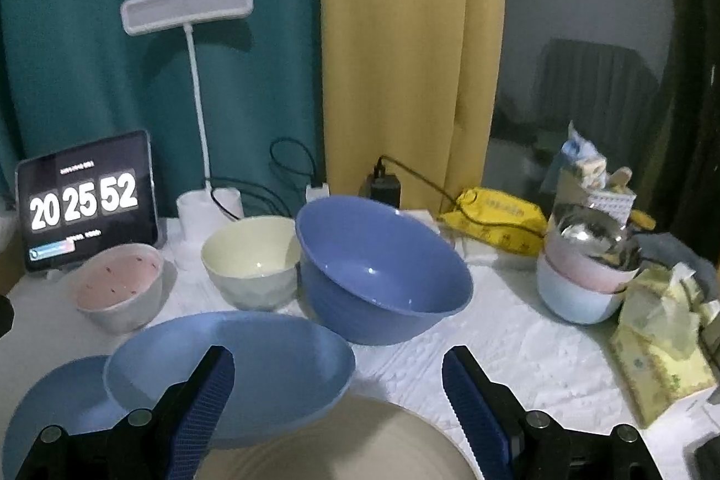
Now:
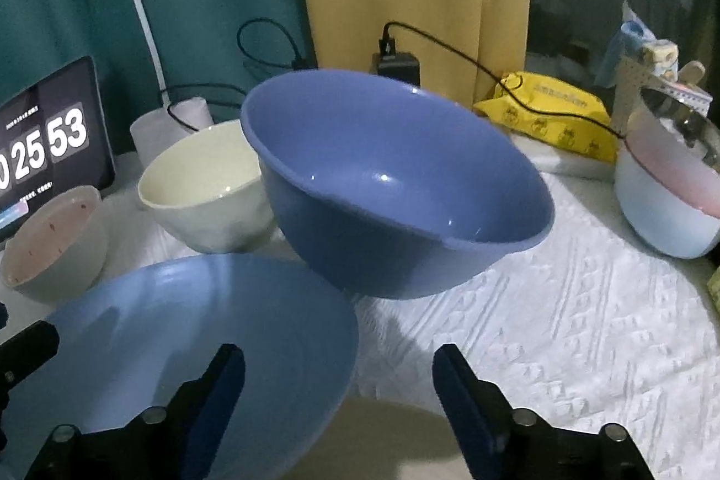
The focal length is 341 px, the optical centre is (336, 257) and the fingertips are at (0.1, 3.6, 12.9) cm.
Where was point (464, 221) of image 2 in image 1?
[419, 300]
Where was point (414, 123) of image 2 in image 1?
[393, 235]
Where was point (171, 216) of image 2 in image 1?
[227, 282]
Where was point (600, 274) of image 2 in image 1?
[515, 336]
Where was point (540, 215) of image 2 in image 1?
[462, 296]
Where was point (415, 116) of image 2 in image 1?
[394, 230]
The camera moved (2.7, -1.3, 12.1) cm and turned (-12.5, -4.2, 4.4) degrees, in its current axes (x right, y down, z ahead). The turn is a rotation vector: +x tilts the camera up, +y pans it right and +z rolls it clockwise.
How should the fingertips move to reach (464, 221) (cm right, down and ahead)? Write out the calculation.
Match in image 1: (419, 300)
Lens distortion: too large to triangulate
Depth ≈ 20.5 cm
Right of the camera ≈ 8.1 cm
Down from the camera ≈ -2.3 cm
From the fingertips = (right, down, depth) − fingertips = (8.1, -2.3, 20.5) − (0.1, 3.6, 12.9) = (8.0, -5.9, 7.6) cm
Would the fingertips close on that exact spot? no
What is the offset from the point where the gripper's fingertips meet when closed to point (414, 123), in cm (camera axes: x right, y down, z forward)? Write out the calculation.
Match in image 1: (393, 235)
Lens distortion: too large to triangulate
Depth ≈ 21.3 cm
Right of the camera ≈ 5.2 cm
Down from the camera ≈ -9.0 cm
From the fingertips = (right, down, depth) − fingertips = (5.2, -9.0, 21.3) − (0.1, 3.6, 12.9) = (5.1, -12.6, 8.4) cm
Would the fingertips close on that exact spot? no
